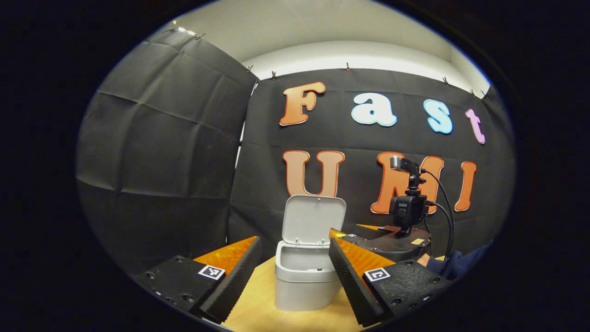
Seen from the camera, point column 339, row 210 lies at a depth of 49.8 cm.
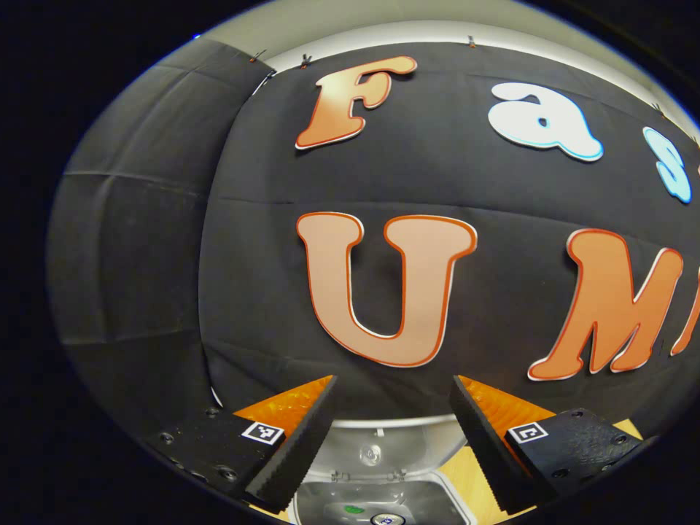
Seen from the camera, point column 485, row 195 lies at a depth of 34.8 cm.
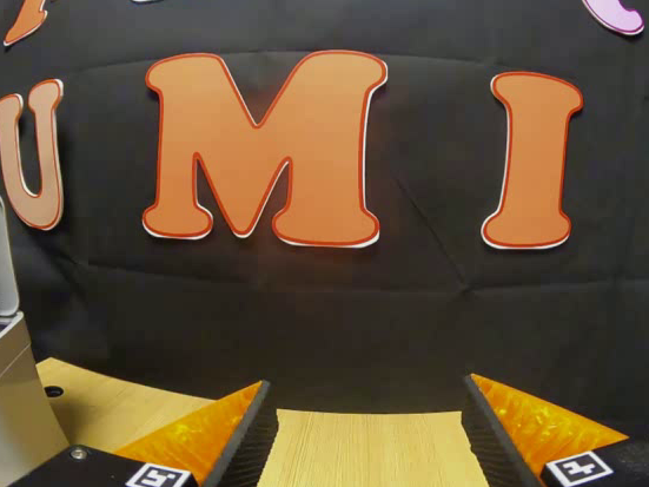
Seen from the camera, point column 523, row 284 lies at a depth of 51.8 cm.
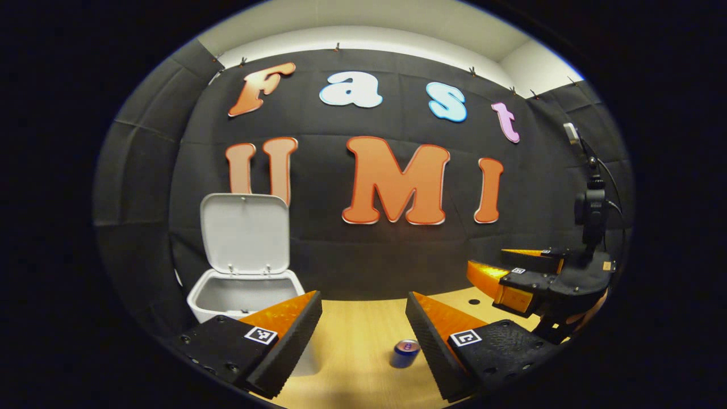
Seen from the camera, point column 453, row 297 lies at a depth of 64.0 cm.
